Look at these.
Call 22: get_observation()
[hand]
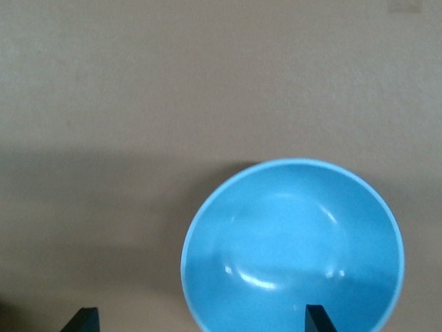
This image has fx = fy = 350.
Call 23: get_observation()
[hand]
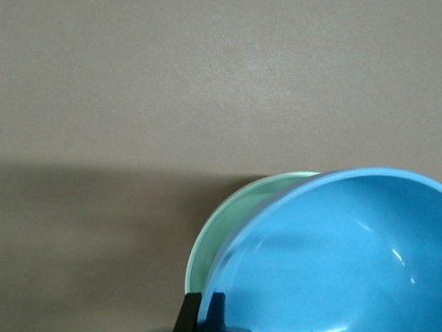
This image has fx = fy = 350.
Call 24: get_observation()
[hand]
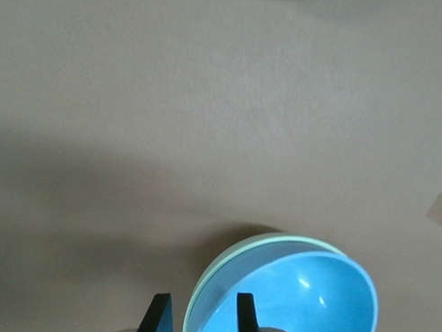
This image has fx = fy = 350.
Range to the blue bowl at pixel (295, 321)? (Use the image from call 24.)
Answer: Roughly 9.9 in.
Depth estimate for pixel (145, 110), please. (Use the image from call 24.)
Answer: Roughly 9.5 in.
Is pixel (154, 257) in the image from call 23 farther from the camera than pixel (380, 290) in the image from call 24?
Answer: No.
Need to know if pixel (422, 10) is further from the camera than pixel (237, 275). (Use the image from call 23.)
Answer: Yes.
